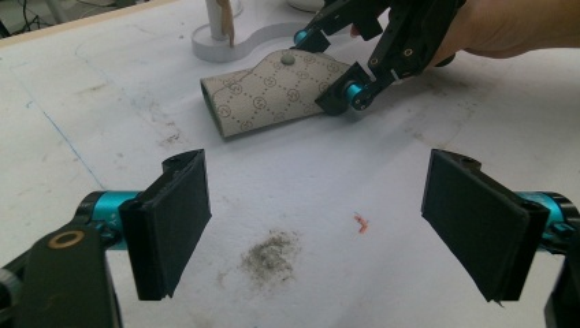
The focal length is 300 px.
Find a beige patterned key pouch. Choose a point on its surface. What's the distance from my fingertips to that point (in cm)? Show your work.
Where the fingertips would meet: pixel (317, 180), depth ≈ 11.2 cm
Beige patterned key pouch: pixel (263, 96), depth ≈ 20.2 cm
Forward = object depth − fingertip depth = 20.2 − 11.2 = 9.0 cm
Right of the fingertips ≈ -2.8 cm
Down from the fingertips ≈ -5.2 cm
Straight-line distance = √(forward² + right² + down²) = √(9.0² + (-2.8)² + (-5.2)²) = 10.8 cm
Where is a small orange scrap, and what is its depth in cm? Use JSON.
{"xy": [363, 222], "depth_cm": 16.7}
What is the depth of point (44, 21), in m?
1.534
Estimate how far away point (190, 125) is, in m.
0.218
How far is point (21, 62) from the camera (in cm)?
26.9
